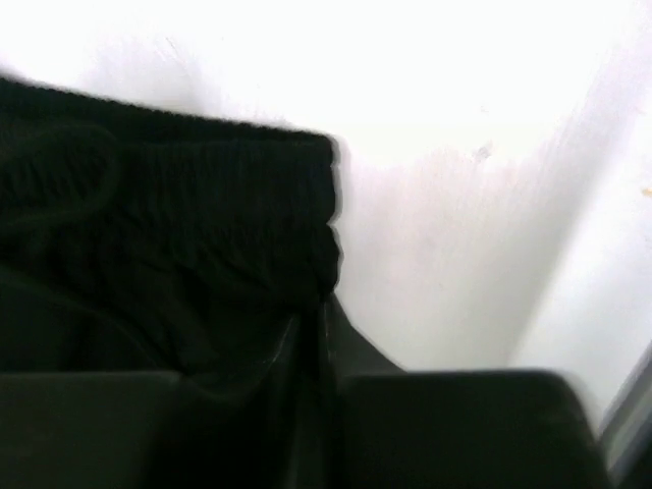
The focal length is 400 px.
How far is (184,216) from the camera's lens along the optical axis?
0.442 ft

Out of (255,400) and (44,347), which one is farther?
(44,347)

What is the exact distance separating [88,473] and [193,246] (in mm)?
115

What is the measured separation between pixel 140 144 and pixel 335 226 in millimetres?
70

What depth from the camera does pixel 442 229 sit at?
0.457ft

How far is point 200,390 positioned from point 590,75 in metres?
0.133

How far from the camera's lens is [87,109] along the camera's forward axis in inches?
5.06

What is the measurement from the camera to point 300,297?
0.141 m

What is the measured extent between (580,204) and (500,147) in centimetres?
3.4

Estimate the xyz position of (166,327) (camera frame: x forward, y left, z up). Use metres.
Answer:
(0.151, 0.061, -0.030)

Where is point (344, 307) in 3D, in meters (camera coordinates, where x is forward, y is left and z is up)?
(0.156, -0.007, -0.023)

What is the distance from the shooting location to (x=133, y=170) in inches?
5.13

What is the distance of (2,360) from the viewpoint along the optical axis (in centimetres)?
15.0

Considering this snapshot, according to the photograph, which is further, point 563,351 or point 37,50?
point 563,351

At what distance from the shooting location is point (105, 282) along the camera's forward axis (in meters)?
0.145

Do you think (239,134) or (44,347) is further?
(44,347)

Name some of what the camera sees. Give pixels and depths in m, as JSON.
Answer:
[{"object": "waistband", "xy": [204, 194], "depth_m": 0.132}]

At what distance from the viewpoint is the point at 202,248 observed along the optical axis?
13.8 cm
